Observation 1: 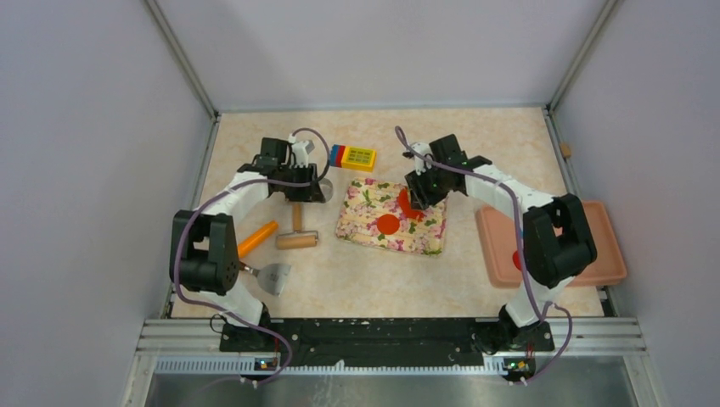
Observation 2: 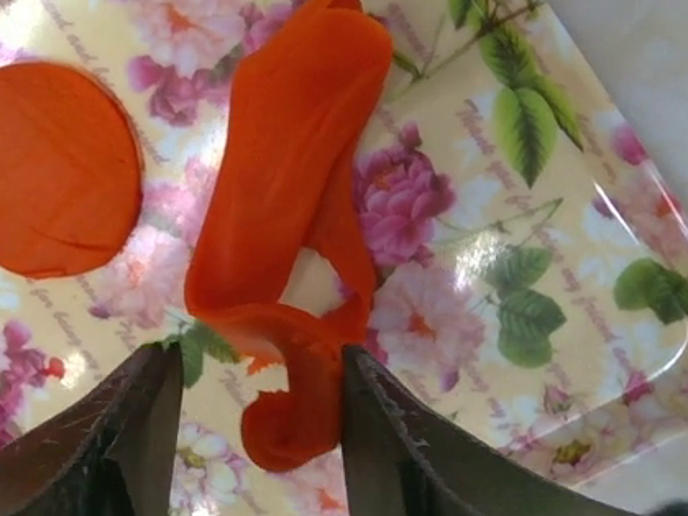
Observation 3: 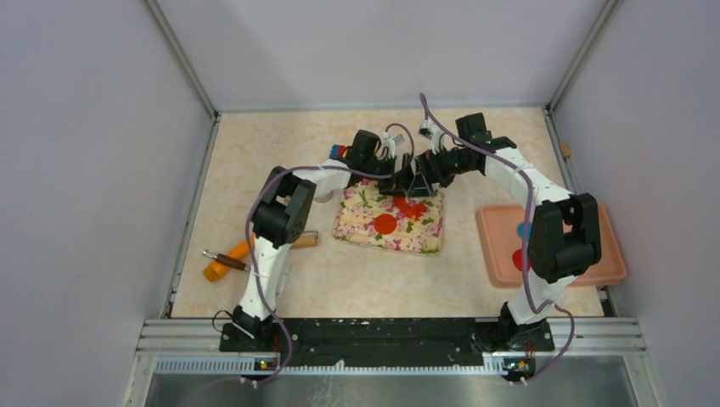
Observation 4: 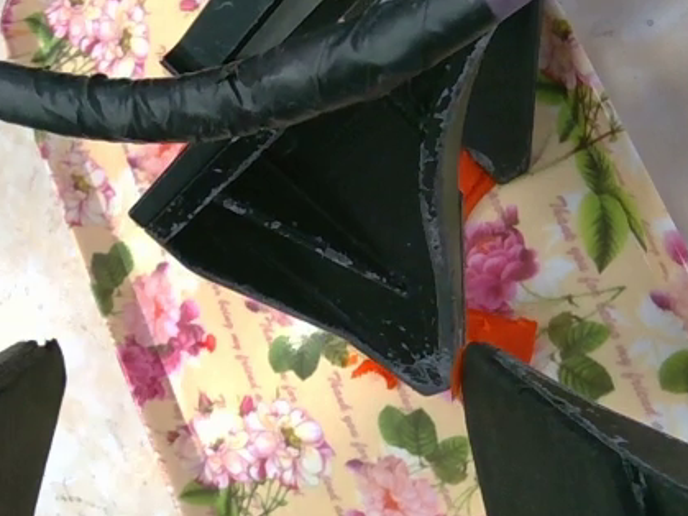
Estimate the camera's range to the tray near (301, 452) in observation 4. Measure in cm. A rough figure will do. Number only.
28
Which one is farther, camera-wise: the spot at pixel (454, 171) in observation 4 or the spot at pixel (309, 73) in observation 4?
spot at pixel (454, 171) in observation 4
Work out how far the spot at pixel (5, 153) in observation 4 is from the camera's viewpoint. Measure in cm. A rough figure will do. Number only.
34
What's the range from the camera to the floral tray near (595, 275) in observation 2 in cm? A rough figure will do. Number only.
20
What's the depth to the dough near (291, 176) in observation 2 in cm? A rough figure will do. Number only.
18
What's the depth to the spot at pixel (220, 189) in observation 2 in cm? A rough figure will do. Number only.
18
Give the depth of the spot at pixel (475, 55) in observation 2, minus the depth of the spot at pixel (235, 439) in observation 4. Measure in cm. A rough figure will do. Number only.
-11
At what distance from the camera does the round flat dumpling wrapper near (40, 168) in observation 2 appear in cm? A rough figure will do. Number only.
20
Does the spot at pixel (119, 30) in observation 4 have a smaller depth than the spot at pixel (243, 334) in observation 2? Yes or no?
No
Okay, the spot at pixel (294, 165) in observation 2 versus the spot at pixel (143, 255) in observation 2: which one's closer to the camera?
spot at pixel (294, 165) in observation 2
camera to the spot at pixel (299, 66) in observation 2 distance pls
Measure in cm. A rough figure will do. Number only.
17
